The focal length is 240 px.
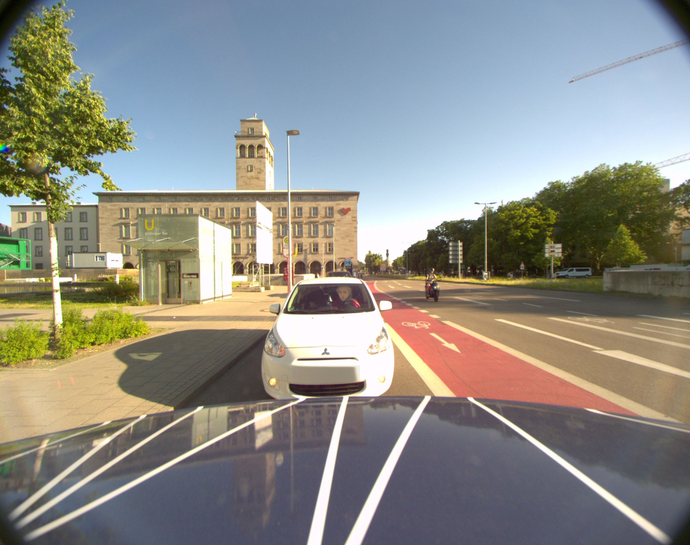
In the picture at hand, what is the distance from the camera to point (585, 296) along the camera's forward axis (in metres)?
12.6

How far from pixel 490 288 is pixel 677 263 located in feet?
170

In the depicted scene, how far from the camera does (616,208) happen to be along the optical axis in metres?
54.8

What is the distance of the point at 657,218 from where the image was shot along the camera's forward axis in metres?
48.7

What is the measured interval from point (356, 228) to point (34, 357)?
2123 inches

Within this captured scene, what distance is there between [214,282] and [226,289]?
1.40 m

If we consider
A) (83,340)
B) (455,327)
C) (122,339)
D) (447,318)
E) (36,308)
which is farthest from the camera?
(36,308)

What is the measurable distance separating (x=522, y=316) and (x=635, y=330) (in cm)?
248

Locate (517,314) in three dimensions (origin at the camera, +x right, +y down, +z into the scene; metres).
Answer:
(6.11, 1.40, 8.64)

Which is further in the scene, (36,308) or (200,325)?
(36,308)

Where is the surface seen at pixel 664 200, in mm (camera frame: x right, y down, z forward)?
(69084, -16258, 52709)

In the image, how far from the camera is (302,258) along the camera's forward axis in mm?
55928

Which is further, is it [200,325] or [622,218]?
[622,218]

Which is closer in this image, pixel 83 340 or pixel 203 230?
pixel 83 340

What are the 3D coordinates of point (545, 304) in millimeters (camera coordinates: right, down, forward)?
(8783, 1274, 10718)

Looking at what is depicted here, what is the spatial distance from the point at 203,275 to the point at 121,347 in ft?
22.3

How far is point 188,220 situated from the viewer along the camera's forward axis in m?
11.3

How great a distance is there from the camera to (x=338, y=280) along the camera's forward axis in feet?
54.3

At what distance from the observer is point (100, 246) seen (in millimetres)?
58887

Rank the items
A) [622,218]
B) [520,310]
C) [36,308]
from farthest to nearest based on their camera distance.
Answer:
[622,218] > [36,308] > [520,310]

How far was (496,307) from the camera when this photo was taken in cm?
1017

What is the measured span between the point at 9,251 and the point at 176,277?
61794mm

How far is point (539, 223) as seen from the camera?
51.4 metres
